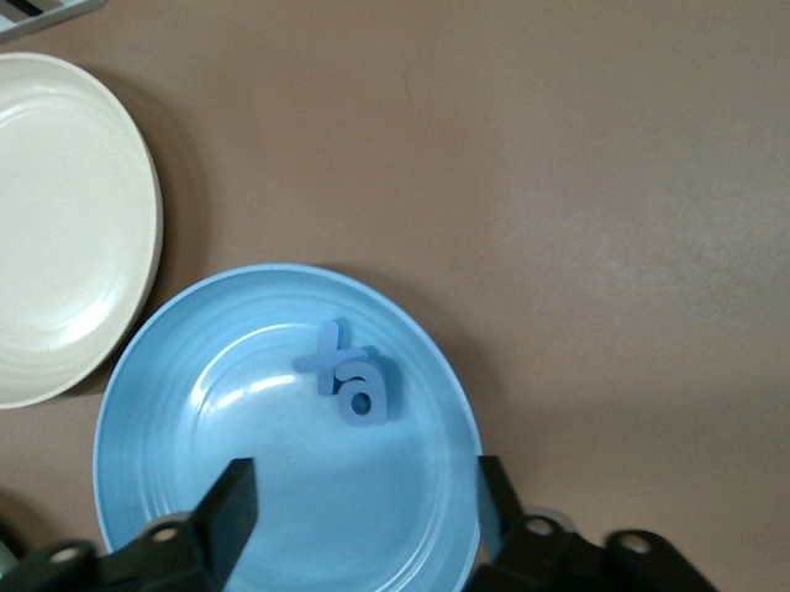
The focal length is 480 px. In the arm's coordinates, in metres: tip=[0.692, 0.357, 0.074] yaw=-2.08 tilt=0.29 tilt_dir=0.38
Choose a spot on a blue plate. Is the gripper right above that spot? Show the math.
Blue plate: at (289, 366)
Where the gripper would land: (405, 430)
Gap right in the image ~ -0.061 m
Gap up in the image ~ 0.030 m
Image right, in the arm's axes = (cos(yaw), sin(yaw)) = (cos(-2.08), sin(-2.08)) = (-0.487, -0.873)
Image up, in the arm's axes = (-sin(yaw), cos(yaw)) = (0.873, -0.487)
Move = gap right * image right + gap up * image up = -0.061 * (-0.487, -0.873) + 0.030 * (0.873, -0.487) = (0.056, 0.039) m
Target = tip + move = (0.692, 0.357) + (0.056, 0.039) = (0.748, 0.396) m
Distance to move = sqrt(0.056**2 + 0.039**2) = 0.068 m
Lined up (within 0.02 m)? 0.068 >= 0.02, so no
